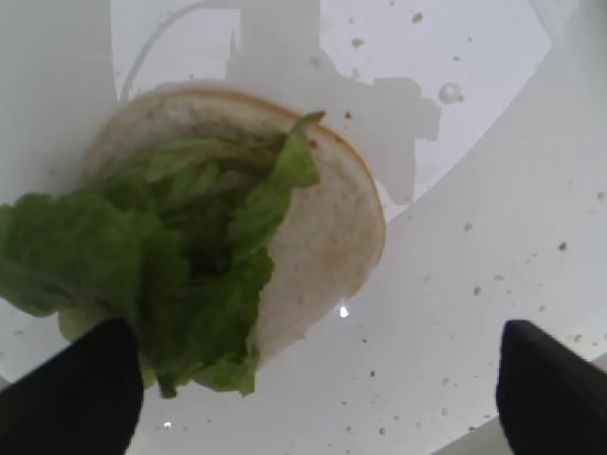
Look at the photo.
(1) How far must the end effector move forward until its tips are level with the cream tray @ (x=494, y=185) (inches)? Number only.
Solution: 2.3
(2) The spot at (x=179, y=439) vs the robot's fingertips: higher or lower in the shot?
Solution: lower
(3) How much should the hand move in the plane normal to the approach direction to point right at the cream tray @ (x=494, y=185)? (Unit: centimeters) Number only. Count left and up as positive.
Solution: (-5.4, +2.1)
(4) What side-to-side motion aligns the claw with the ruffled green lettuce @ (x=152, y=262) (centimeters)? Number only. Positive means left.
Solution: +3.4
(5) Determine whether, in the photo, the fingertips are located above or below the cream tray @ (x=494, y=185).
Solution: below
